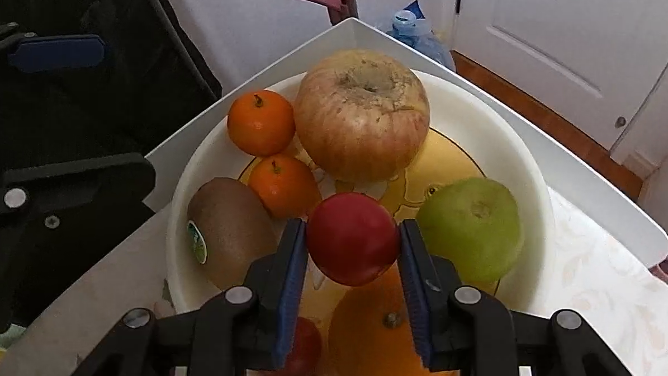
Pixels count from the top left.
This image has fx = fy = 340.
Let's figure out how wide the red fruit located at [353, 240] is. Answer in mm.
29 mm or so.
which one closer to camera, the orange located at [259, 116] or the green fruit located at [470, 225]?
The nearer one is the green fruit.
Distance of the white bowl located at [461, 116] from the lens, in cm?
Approximately 19.5 cm.
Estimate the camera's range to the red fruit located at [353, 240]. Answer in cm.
Estimated at 10.5 cm.
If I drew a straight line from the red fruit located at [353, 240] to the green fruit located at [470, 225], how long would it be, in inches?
Roughly 2.2 in.
